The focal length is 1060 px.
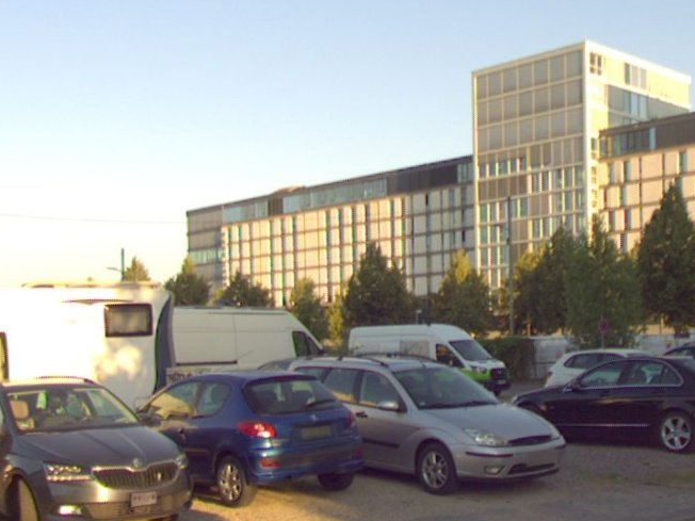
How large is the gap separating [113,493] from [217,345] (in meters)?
12.0

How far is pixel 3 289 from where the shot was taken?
14592 millimetres

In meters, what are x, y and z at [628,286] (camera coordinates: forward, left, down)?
(44.86, -11.89, 1.10)

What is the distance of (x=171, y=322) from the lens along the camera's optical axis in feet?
54.9

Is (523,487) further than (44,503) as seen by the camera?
Yes

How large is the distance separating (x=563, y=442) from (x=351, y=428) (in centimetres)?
254

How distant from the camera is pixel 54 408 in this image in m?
10.6

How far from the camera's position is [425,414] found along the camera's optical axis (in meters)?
12.3

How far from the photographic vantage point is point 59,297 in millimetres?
15255

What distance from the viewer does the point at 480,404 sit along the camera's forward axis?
1270 centimetres

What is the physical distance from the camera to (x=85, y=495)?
31.0ft

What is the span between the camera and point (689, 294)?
72.5 meters

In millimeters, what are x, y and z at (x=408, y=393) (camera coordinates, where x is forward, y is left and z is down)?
(12713, -739, 1569)

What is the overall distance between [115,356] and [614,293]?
3306 cm

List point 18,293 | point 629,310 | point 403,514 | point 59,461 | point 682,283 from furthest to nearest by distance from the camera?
point 682,283
point 629,310
point 18,293
point 403,514
point 59,461

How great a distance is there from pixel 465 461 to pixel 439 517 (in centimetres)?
134

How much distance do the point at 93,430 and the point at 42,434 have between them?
0.47 meters

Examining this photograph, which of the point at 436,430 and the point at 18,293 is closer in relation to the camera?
the point at 436,430

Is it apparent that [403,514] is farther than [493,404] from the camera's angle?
No

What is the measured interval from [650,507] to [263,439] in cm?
408

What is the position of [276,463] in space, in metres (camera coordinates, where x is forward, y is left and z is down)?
(11.11, 0.75, 2.10)

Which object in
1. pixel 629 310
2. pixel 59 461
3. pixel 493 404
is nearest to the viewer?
pixel 59 461

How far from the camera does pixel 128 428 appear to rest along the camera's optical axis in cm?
1050
